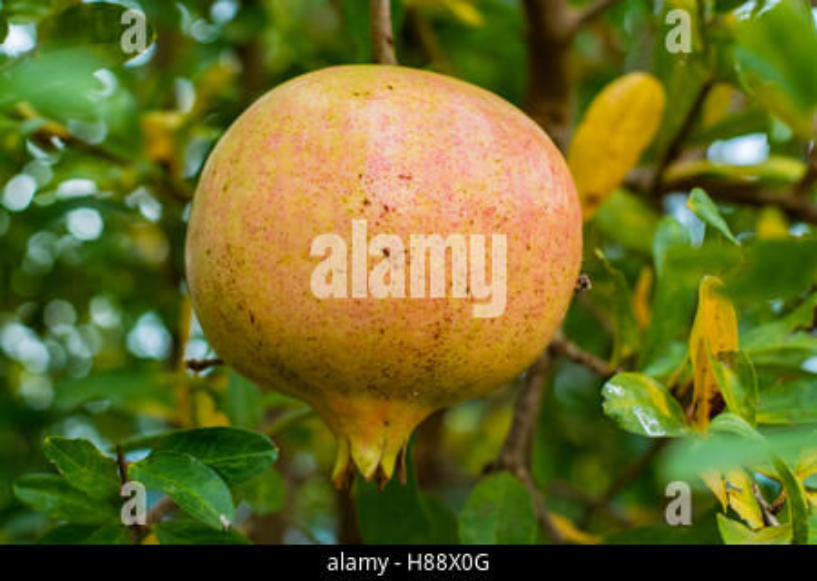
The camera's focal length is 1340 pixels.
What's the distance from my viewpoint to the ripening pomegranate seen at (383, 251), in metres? about 0.278 m
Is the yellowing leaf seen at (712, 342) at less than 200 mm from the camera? no
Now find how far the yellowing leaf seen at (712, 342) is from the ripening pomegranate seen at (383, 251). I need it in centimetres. about 8.3 cm
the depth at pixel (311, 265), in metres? about 0.281 m
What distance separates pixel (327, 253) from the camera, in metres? about 0.280 m
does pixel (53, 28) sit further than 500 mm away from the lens no
